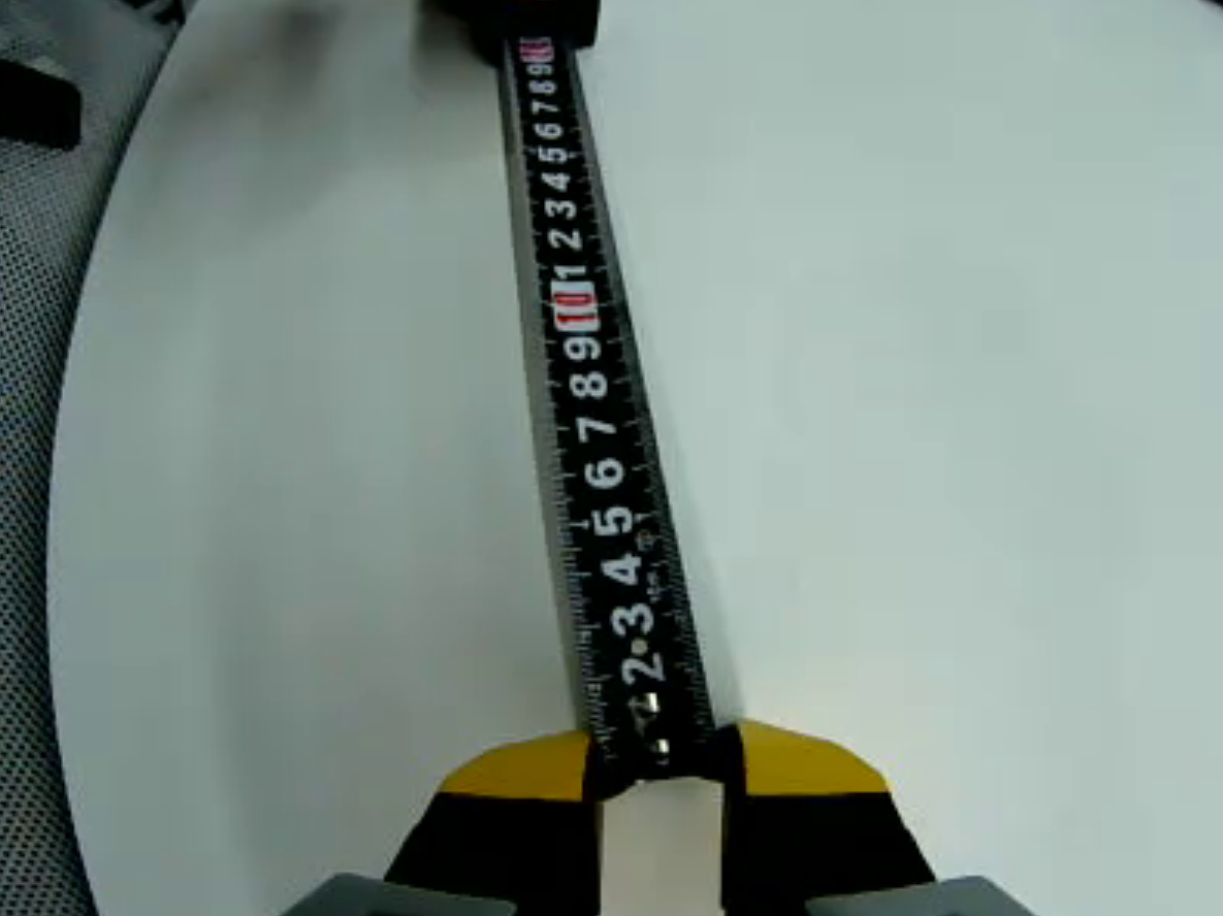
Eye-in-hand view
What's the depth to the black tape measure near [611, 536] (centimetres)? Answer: 11.9 cm from the camera.
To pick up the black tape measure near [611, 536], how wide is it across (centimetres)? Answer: About 2.2 cm across.
